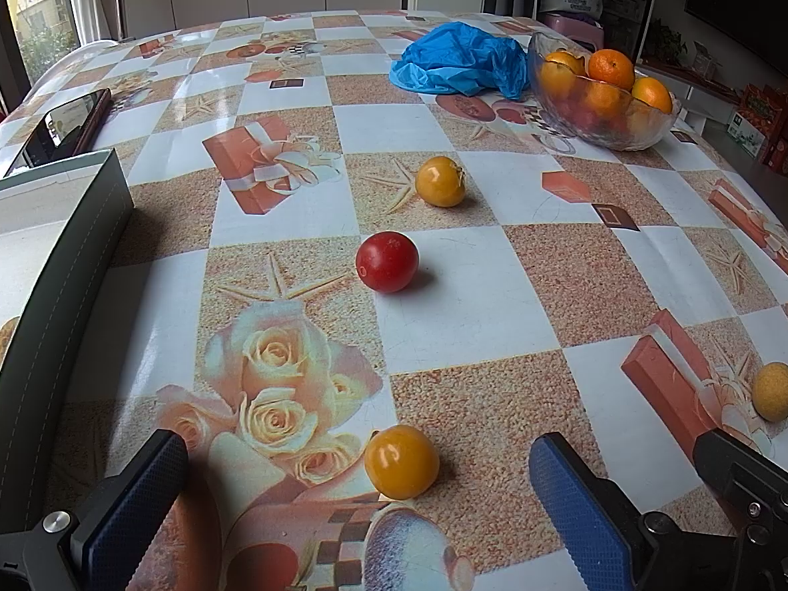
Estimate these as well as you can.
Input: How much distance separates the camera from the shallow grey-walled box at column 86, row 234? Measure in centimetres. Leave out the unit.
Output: 13.9
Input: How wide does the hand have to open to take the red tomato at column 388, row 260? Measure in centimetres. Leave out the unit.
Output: 2.1
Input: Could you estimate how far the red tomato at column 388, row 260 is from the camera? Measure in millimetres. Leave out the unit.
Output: 139
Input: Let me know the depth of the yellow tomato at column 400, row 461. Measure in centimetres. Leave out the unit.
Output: 9.8
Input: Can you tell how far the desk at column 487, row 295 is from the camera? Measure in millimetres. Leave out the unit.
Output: 151
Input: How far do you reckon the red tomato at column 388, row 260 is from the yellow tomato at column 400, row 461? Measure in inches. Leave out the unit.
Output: 2.7
